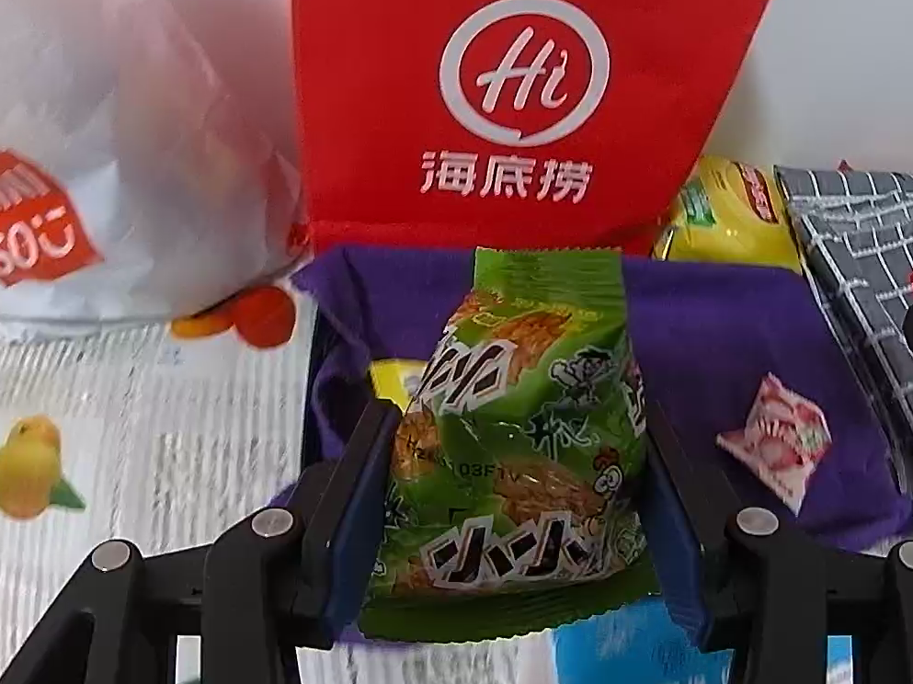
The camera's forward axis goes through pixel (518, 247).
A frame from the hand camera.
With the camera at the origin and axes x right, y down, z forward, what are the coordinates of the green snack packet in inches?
(0.0, 1.1, 3.6)
